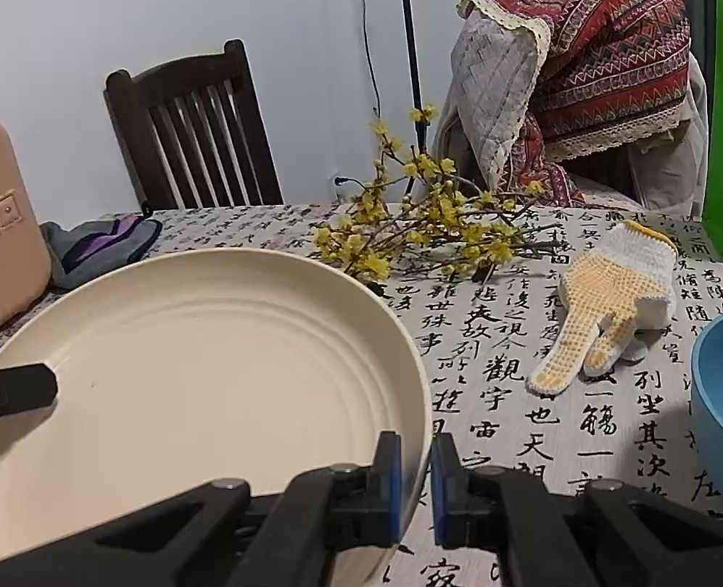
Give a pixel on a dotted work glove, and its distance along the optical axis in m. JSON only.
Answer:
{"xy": [608, 302], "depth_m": 0.383}

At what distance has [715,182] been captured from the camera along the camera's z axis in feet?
1.524

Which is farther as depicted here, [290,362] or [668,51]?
[668,51]

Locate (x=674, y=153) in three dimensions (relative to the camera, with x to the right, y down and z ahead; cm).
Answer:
(64.4, -30.1, 96.5)

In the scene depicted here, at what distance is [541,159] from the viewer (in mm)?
949

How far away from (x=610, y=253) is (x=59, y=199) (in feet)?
2.675

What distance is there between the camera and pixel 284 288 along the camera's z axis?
0.736ft

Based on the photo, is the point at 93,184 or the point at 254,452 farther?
the point at 93,184

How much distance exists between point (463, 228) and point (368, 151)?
151.7 centimetres

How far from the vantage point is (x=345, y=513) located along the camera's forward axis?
90mm

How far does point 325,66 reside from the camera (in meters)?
1.609

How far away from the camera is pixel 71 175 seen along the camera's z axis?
808 millimetres

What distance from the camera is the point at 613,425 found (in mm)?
298

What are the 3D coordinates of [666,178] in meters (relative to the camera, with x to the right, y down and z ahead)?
(0.642, -0.254, 1.003)

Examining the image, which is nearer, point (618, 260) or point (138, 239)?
point (618, 260)

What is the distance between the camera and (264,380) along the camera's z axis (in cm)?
20.2

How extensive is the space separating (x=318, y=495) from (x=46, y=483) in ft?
0.476

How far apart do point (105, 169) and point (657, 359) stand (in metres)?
0.903
